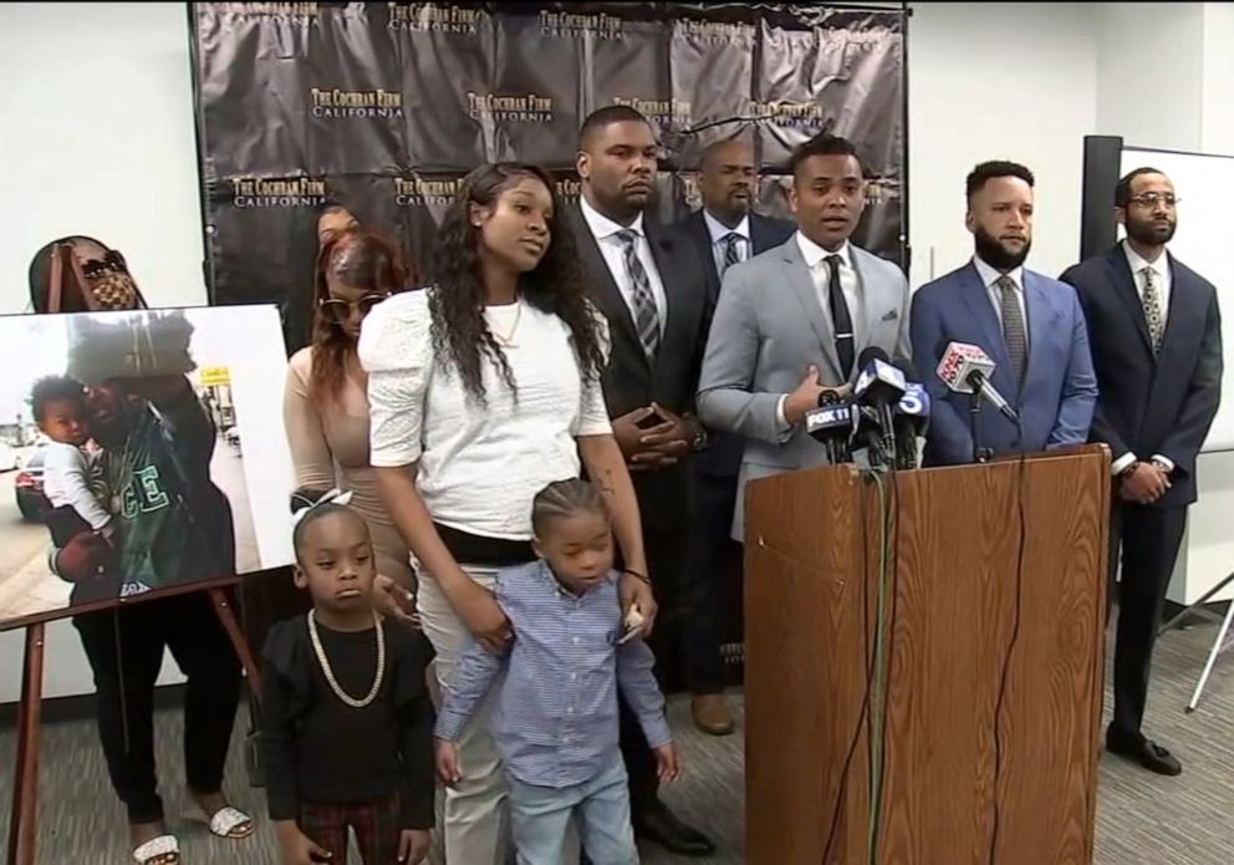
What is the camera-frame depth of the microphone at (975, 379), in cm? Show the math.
Edge pixels: (935, 371), (1018, 414)
Physical size parallel to the image plane ≈ 16.6 cm
Size in pixels = √((1018 − 935)² + (414 − 371)²) = 93 px
Focal length ≈ 1140 px
Depth = focal length × physical size / size in pixels = 1140 × 16.6 / 93 = 203.5 cm
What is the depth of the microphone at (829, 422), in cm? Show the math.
Edge pixels: (831, 389), (831, 464)
Physical size parallel to the image plane ≈ 12.4 cm
Size in pixels = 464 − 389 = 75 px
Depth = focal length × physical size / size in pixels = 1140 × 12.4 / 75 = 188.5 cm
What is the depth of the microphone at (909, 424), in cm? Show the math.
Edge pixels: (908, 366), (908, 469)
Physical size parallel to the image plane ≈ 16.8 cm
Size in pixels = 469 − 366 = 103 px
Depth = focal length × physical size / size in pixels = 1140 × 16.8 / 103 = 185.9 cm
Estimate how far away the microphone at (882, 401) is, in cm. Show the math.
Edge pixels: (881, 350), (871, 464)
Physical size parallel to the image plane ≈ 18.4 cm
Size in pixels = √((881 − 871)² + (464 − 350)²) = 114 px
Depth = focal length × physical size / size in pixels = 1140 × 18.4 / 114 = 184.0 cm
